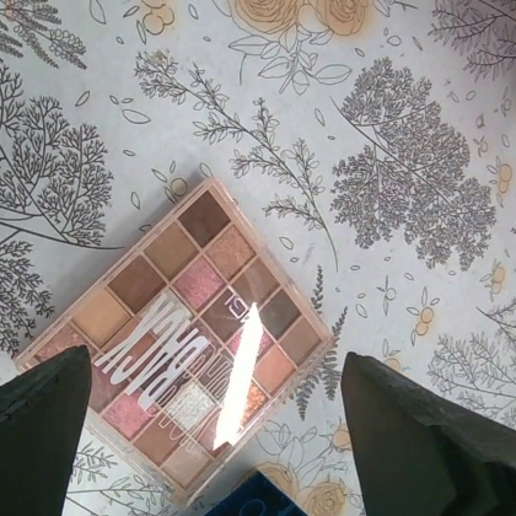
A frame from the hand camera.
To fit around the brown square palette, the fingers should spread 106 mm.
